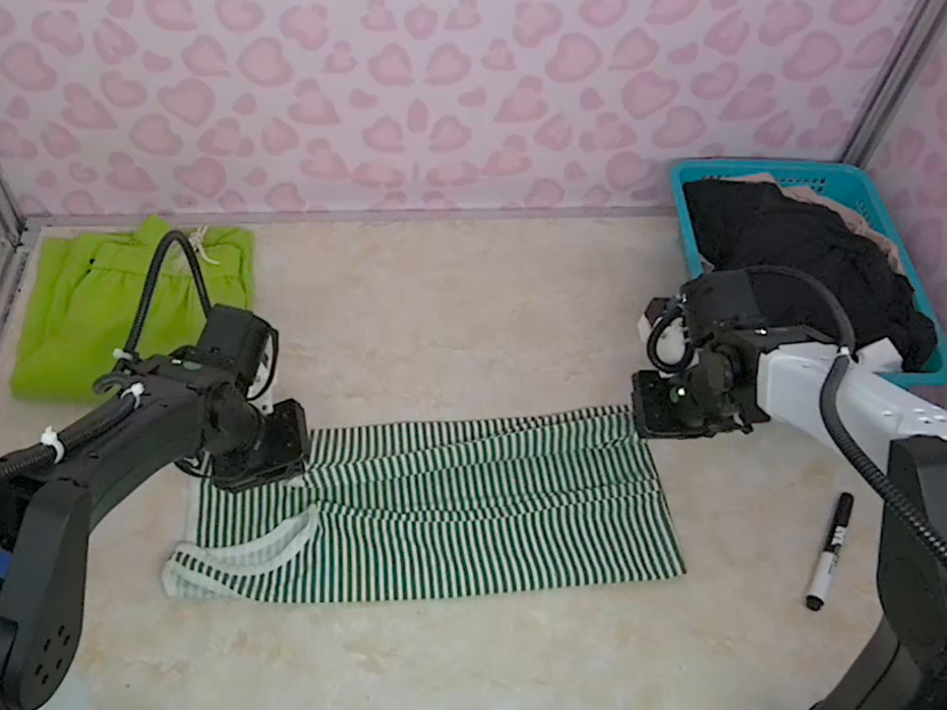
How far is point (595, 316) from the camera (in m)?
1.120
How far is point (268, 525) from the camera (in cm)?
92.9
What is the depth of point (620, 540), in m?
0.915
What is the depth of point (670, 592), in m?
0.888
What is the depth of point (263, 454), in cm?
81.3
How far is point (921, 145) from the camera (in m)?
1.065
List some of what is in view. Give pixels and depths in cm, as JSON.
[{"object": "pink garment in basket", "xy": [802, 192], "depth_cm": 114.7}, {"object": "teal plastic laundry basket", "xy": [852, 190], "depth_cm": 113.2}, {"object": "black garment in basket", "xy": [875, 307], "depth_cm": 99.3}]
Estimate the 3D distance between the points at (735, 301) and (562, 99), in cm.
43.5
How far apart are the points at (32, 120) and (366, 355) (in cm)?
54.5
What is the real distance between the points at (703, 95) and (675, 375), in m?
0.454
